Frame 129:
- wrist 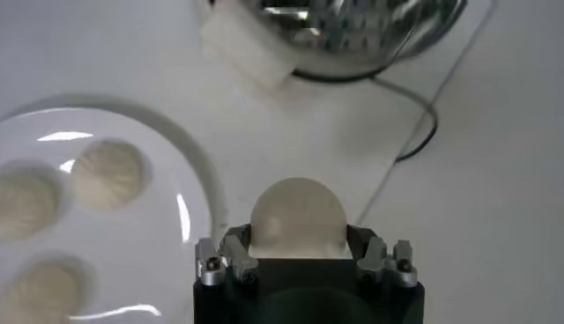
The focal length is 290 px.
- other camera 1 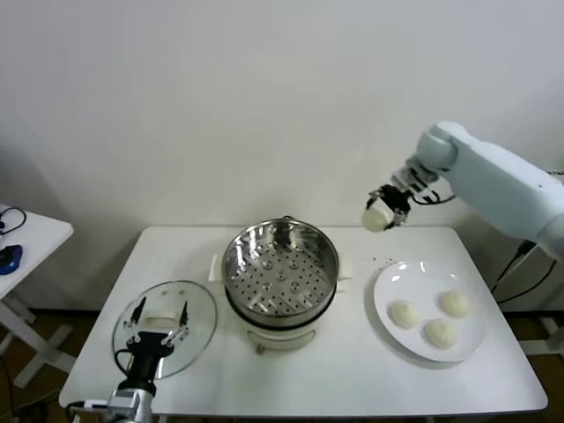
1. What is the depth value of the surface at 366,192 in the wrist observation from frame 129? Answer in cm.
About 55.4 centimetres.
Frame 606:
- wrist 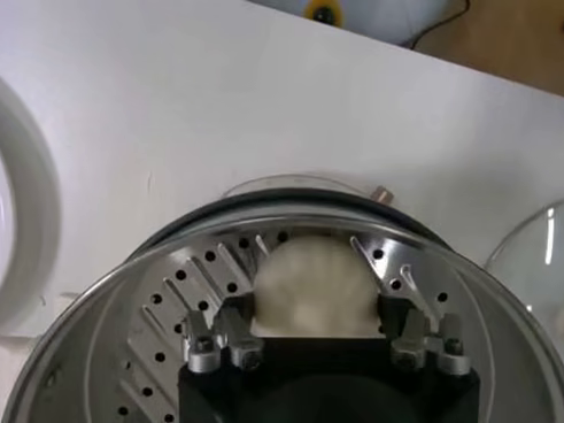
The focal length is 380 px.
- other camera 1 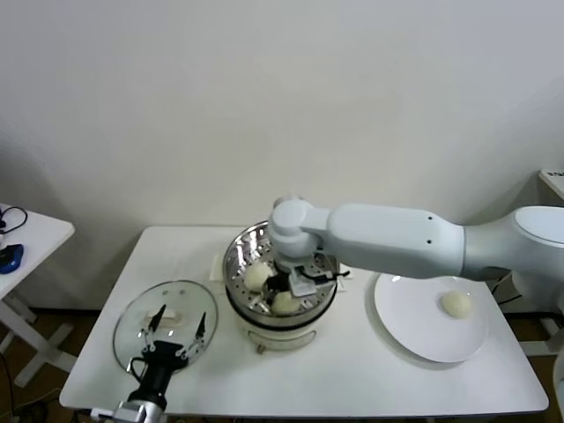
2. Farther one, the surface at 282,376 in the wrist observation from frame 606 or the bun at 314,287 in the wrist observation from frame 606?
The farther one is the bun at 314,287 in the wrist observation from frame 606.
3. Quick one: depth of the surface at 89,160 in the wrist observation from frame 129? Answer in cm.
Somewhere near 39.7 centimetres.
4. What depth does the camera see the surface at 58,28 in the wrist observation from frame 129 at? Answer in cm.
38.4 centimetres or so.
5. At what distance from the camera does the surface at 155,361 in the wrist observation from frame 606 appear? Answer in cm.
Estimated at 25.9 centimetres.
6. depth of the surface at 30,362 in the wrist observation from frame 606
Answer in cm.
I'd say 17.5 centimetres.
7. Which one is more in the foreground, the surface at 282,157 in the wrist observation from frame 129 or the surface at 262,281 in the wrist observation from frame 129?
Looks like the surface at 262,281 in the wrist observation from frame 129.
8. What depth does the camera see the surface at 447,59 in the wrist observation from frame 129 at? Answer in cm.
Close to 54.4 centimetres.
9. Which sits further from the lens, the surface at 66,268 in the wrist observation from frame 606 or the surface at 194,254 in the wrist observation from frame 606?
The surface at 66,268 in the wrist observation from frame 606 sits farther back.
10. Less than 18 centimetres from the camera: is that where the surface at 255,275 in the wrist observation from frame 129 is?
Yes
